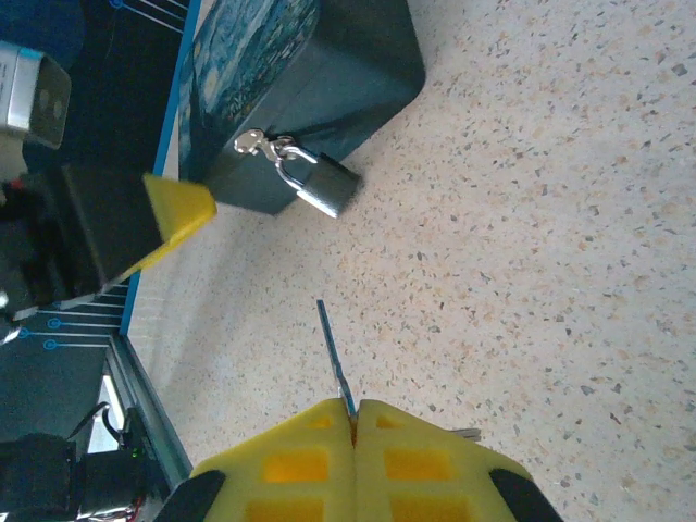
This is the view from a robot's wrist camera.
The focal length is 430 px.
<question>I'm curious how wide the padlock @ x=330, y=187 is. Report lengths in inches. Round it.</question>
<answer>1 inch.</answer>
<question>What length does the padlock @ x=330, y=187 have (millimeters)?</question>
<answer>50 millimeters.</answer>
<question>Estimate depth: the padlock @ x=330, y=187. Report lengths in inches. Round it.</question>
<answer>10 inches.</answer>
